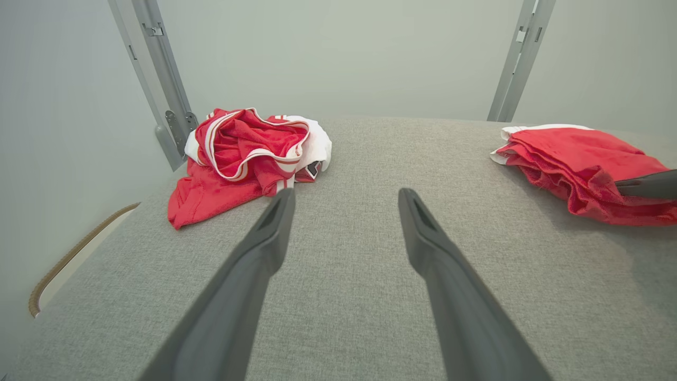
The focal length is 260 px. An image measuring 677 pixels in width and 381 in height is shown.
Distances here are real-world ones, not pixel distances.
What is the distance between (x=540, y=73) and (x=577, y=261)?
69.7 cm

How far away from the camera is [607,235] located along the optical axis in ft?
0.778

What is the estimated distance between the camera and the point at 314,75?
0.764 meters

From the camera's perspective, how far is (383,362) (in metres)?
0.174

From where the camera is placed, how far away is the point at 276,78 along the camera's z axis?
779 millimetres

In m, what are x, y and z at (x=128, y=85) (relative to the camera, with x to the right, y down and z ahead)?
(-0.535, -0.247, 0.637)

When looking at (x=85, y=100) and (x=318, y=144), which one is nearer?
(x=318, y=144)

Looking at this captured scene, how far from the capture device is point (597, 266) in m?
0.214

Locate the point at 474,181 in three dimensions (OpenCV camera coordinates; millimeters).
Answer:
(161, -2, 305)

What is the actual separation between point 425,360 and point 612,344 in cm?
13.6

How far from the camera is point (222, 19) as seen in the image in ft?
2.289

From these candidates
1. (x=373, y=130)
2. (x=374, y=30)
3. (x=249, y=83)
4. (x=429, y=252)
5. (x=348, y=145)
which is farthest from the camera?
(x=249, y=83)

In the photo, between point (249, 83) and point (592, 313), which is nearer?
point (592, 313)

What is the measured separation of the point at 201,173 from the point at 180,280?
0.142 m

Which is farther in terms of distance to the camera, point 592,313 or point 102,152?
point 102,152

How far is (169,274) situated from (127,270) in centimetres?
4.6

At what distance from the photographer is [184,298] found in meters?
0.208

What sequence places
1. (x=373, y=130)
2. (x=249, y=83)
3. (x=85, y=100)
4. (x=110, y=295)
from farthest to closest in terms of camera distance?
1. (x=249, y=83)
2. (x=85, y=100)
3. (x=373, y=130)
4. (x=110, y=295)

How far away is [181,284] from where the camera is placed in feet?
0.715

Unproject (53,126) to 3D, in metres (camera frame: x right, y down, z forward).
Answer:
(-0.540, -0.107, 0.459)

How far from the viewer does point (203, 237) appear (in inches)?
9.98

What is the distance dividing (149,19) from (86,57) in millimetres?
261

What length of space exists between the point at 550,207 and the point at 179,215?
38.8 centimetres
